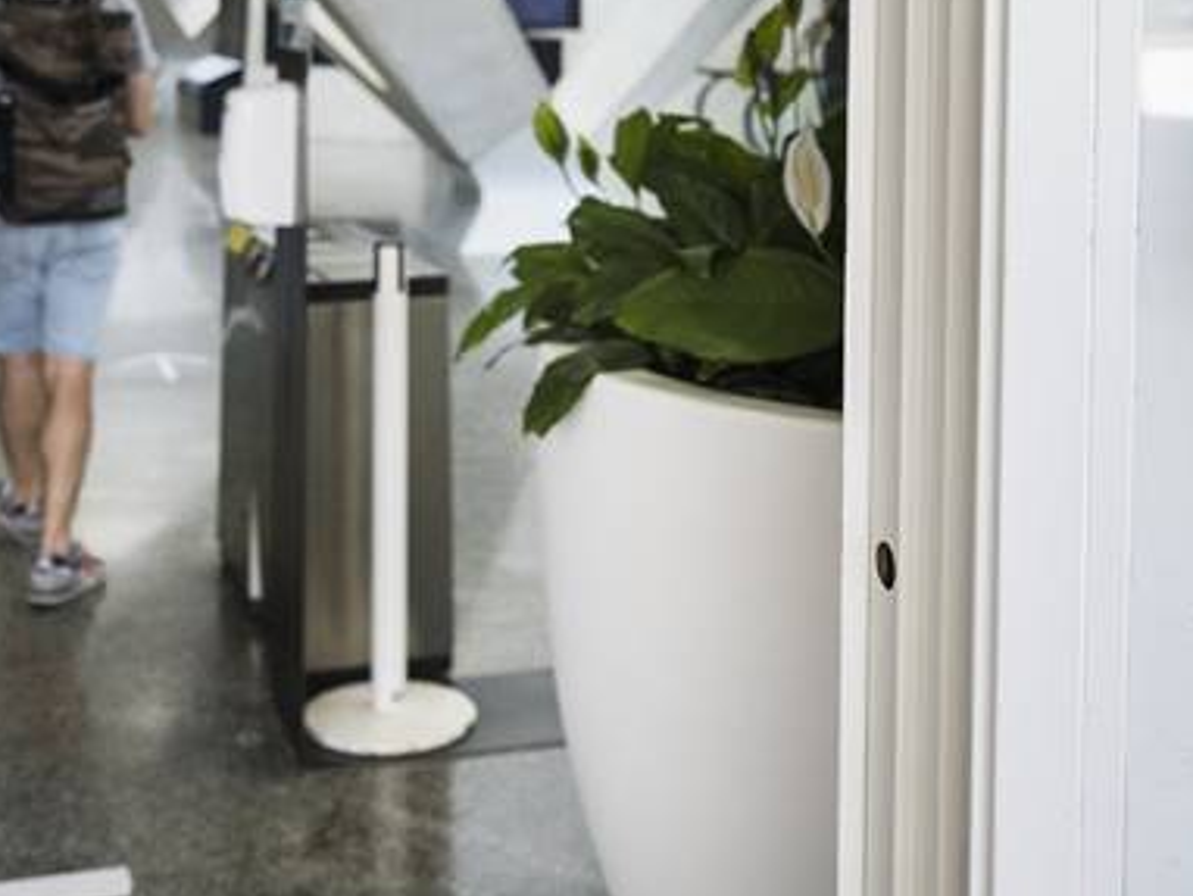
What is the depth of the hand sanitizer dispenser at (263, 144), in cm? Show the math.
Edge pixels: (260, 79), (258, 228)
Actual span ≈ 30.7 cm
Span in the image = √((260 - 258)² + (228 - 79)²) = 149 px
Focal length ≈ 1940 px
Depth = focal length · actual span / span in the image = 1940 · 30.7 / 149 = 399.7 cm
